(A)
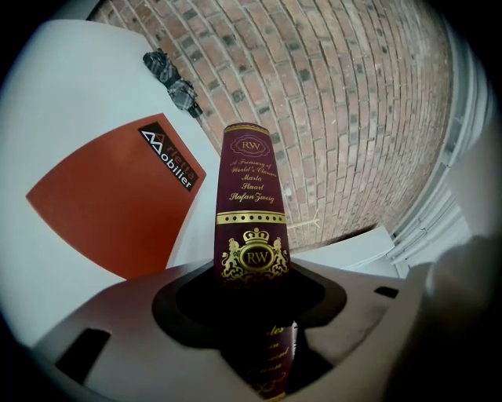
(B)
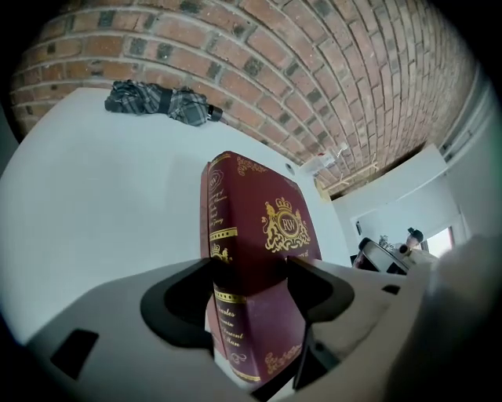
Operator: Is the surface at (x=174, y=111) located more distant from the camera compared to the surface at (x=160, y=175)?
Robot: Yep.
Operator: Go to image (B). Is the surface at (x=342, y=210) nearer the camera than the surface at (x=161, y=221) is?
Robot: Nope.
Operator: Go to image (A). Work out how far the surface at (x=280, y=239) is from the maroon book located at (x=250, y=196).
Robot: Looks like 4.1 cm.
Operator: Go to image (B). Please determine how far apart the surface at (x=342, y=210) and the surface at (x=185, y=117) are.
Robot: Roughly 139.5 cm.
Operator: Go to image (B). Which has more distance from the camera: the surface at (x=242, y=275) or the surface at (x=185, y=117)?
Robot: The surface at (x=185, y=117) is further.
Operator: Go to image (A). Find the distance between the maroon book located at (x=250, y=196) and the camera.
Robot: 9.3 cm or so.
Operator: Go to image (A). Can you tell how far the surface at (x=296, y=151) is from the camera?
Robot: 46.1 cm or so.
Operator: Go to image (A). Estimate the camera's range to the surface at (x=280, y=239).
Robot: Somewhere near 9.0 cm.
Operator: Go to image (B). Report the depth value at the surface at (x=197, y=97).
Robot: It's about 19.4 cm away.
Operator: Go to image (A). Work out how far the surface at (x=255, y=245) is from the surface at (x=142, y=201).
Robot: Somewhere around 14.9 cm.
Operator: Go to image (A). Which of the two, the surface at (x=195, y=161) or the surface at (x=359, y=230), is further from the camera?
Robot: My answer is the surface at (x=359, y=230).
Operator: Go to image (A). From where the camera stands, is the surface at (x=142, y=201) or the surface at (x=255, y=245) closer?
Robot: The surface at (x=255, y=245), I think.
